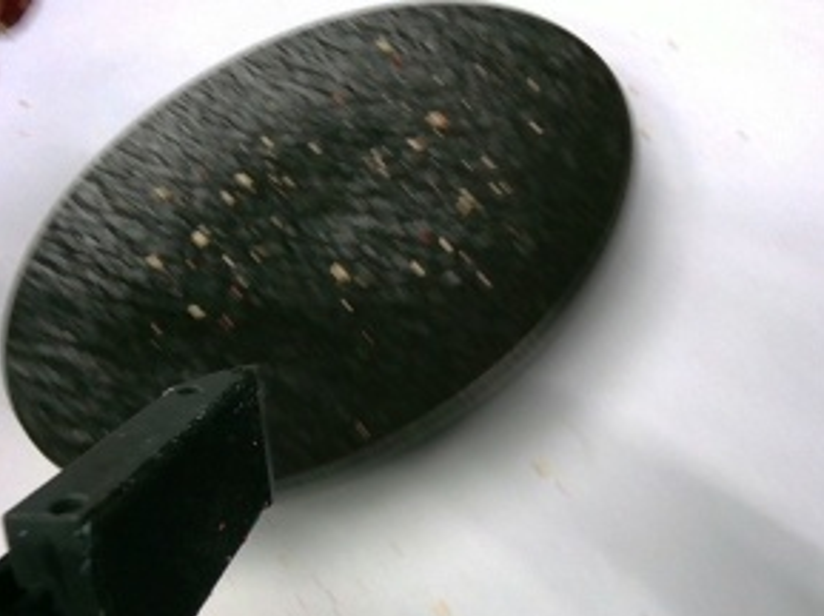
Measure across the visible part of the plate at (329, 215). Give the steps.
Actual size ≈ 19.9 cm
Opposite edges: (7, 326), (628, 167)
Apparent size = sqrt((628 - 7)^2 + (326 - 167)^2) = 641 px
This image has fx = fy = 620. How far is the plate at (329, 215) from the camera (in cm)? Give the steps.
Distance = focal length * actual size / apparent size = 620 * 19.9 / 641 = 19.2 cm
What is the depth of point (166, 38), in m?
0.346
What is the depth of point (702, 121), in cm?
20.5
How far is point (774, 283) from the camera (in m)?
0.165
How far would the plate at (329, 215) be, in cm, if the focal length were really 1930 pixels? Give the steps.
Distance = focal length * actual size / apparent size = 1930 * 19.9 / 641 = 59.9 cm
